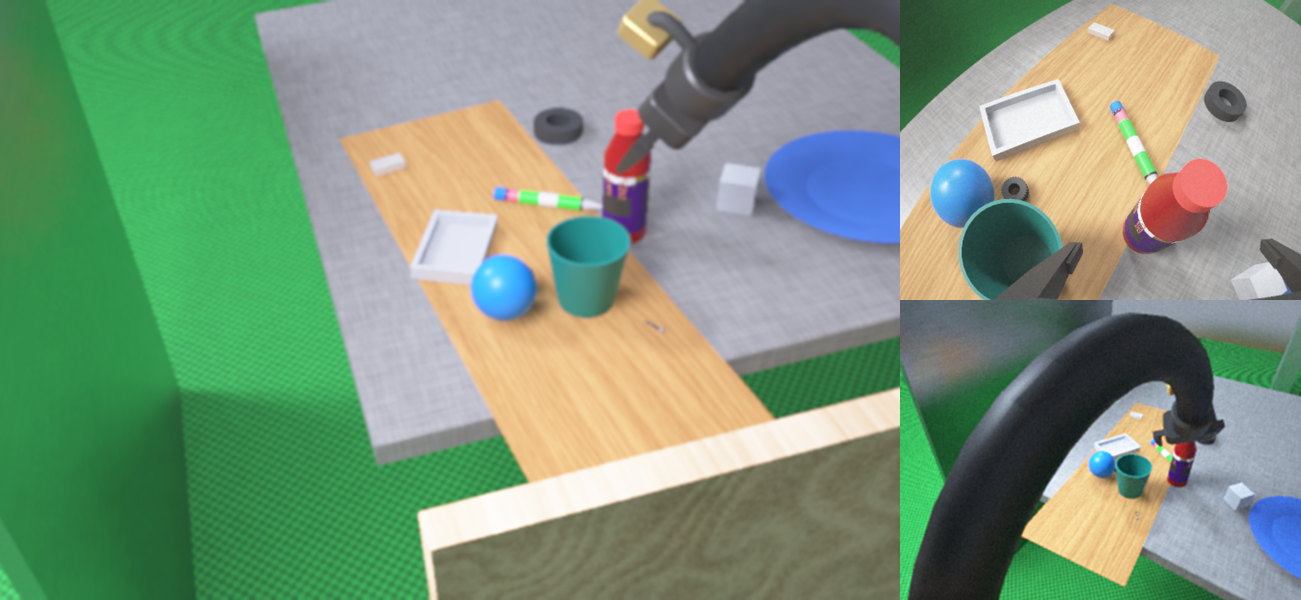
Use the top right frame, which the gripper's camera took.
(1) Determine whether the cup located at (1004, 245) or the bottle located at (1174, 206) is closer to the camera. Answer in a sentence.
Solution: In the comparison between the cup located at (1004, 245) and the bottle located at (1174, 206), the closer to the camera is the bottle.
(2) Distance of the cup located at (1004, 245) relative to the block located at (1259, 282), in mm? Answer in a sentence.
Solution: The block located at (1259, 282) and the cup located at (1004, 245) are 258 millimeters apart.
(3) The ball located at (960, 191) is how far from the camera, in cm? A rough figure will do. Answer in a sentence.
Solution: The ball located at (960, 191) is at a depth of 21 centimeters.
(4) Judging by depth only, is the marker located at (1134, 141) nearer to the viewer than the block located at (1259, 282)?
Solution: Nope
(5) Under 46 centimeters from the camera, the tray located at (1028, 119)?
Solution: Yep
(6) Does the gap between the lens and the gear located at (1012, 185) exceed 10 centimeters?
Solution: Yep
